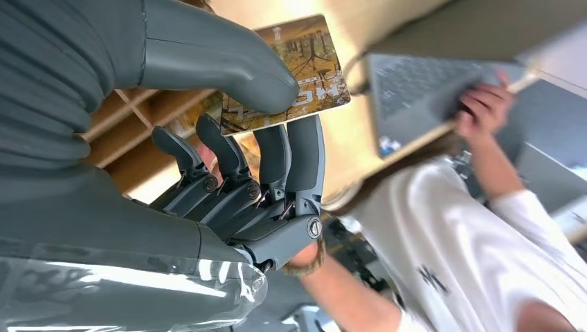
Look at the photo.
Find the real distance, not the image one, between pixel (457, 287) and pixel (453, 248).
About 7.5 centimetres.
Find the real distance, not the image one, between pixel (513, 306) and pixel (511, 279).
About 4.8 centimetres.
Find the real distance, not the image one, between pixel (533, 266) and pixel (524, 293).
About 5.7 centimetres.
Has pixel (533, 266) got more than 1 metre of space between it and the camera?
no
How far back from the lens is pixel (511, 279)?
It's 55.9 centimetres away.
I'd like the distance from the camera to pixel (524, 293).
Roughly 54.8 centimetres from the viewpoint.
